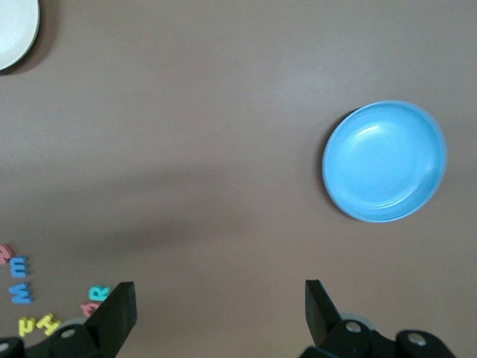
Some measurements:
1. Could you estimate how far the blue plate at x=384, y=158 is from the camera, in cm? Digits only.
48.0
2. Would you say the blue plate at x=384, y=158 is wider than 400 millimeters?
no
